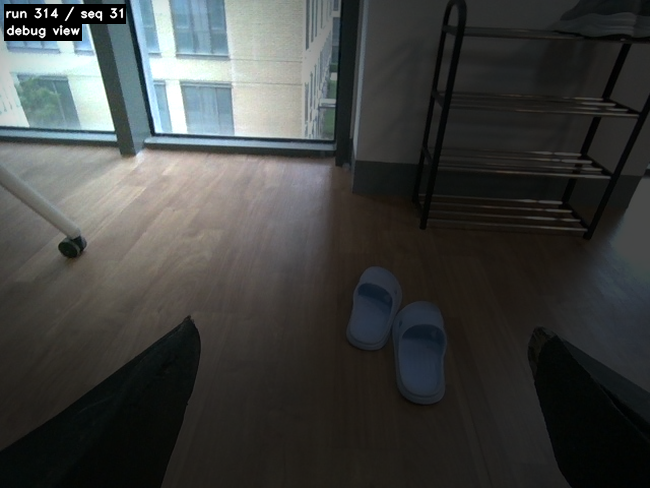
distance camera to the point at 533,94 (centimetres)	117.8
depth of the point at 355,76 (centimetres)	148.3
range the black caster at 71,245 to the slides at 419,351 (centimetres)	92.6
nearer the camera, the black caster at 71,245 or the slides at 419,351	slides
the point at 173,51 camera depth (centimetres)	171.4
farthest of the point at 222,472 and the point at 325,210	point at 325,210
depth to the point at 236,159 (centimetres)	173.2
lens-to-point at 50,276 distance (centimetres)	98.6
